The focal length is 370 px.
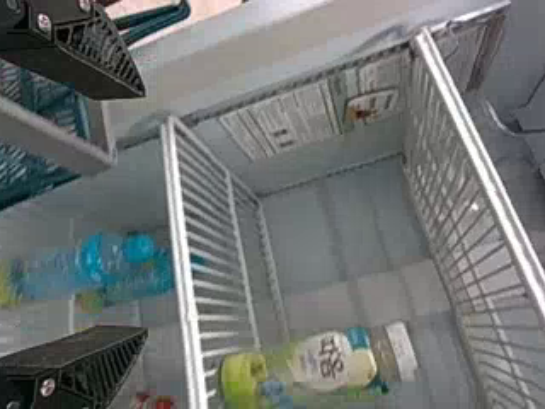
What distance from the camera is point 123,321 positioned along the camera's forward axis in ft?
2.200

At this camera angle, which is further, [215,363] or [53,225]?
[53,225]

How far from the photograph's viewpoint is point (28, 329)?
0.489 m

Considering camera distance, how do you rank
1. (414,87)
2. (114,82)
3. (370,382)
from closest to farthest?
(114,82)
(370,382)
(414,87)

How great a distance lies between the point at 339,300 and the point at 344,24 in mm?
432

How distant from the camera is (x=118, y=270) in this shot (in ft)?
1.402

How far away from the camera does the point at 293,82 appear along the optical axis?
423 millimetres

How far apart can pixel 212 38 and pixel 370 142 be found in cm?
32.0

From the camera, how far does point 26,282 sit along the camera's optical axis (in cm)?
42.6

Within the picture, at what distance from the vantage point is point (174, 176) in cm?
38.4

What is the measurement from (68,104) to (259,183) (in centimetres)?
34.2

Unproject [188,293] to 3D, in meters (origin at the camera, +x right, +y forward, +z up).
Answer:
(-0.077, 0.339, -0.082)

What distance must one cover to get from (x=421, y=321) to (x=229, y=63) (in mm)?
478

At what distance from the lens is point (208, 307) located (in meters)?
0.454

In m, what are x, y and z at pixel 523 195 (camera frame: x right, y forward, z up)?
(0.408, 0.589, 0.015)

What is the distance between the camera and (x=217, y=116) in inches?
17.84

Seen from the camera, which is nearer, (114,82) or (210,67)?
(114,82)

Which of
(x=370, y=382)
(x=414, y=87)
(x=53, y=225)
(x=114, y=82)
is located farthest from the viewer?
(x=53, y=225)

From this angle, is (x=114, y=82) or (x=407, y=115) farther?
(x=407, y=115)

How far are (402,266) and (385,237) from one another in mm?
56

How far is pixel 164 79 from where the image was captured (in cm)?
38.6

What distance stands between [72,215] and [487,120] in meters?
0.607

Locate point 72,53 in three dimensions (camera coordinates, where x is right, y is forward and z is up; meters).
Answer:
(-0.066, 0.122, 0.050)
